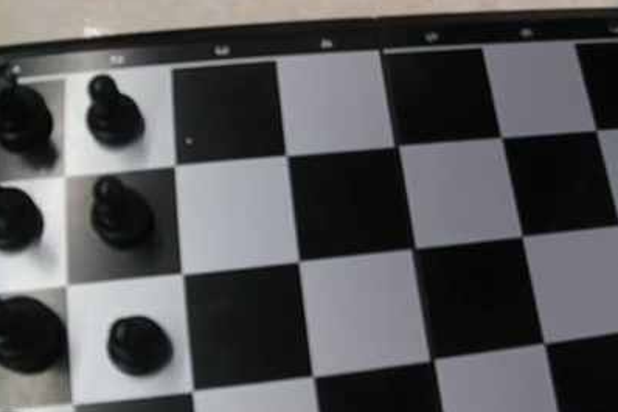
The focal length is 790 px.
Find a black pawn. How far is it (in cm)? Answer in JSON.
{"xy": [115, 123], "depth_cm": 21.1}
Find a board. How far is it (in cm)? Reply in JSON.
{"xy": [488, 279], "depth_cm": 22.2}
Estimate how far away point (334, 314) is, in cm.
21.1
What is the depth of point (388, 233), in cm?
22.1
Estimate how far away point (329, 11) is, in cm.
26.0
